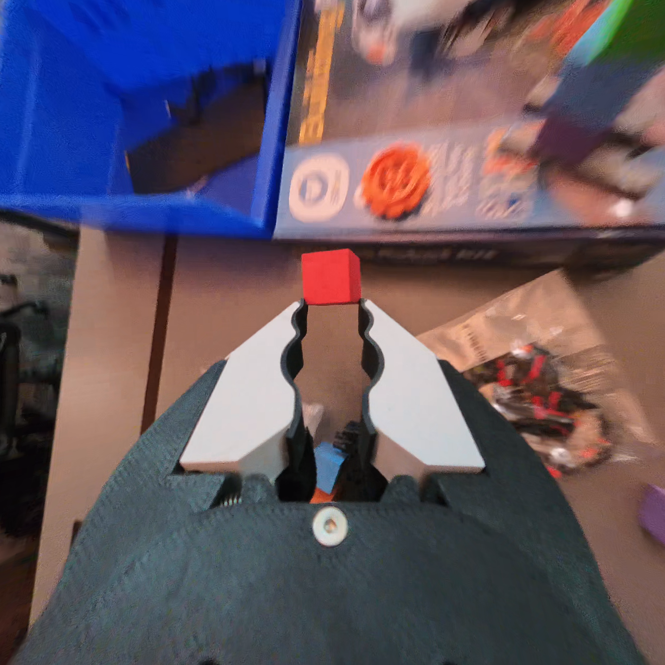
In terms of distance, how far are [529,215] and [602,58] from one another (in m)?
0.065

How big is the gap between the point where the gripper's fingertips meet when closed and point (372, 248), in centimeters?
6.5

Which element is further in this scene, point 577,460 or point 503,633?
point 577,460

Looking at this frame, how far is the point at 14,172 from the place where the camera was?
281 millimetres

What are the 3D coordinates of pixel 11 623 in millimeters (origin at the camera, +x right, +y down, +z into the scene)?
(-1488, 1347, 1292)

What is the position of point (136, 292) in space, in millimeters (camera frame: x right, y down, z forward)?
(-233, -47, 333)

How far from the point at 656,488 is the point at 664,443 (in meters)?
0.027

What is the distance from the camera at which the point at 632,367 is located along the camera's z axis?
176mm

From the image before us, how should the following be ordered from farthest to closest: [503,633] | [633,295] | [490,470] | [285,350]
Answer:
[633,295] → [285,350] → [490,470] → [503,633]

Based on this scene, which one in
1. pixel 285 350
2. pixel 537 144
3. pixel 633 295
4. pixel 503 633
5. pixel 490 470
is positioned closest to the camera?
pixel 503 633

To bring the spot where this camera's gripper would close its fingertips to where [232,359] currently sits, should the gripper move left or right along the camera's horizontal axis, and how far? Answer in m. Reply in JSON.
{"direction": "left", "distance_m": 0.034}

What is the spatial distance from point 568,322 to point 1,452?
1478 mm

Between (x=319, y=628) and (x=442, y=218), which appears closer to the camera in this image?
(x=319, y=628)

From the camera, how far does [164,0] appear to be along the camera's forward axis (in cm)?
25.0

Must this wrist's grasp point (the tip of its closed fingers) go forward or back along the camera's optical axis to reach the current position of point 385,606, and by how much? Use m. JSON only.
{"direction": "back", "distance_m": 0.111}

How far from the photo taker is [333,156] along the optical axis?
7.44 inches

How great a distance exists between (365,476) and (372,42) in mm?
295

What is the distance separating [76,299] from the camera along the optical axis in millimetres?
371

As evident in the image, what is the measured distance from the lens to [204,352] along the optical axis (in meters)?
0.294

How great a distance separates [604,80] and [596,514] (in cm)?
23.2

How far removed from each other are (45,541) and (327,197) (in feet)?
1.830

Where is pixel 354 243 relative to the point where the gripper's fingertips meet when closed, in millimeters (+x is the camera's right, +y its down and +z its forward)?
(15, -44, 35)

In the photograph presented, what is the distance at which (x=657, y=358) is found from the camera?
0.172 m

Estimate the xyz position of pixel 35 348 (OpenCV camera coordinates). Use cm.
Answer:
(-175.2, 9.7, 164.4)

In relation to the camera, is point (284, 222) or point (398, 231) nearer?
point (398, 231)

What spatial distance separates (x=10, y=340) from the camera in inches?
36.91

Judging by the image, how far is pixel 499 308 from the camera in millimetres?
199
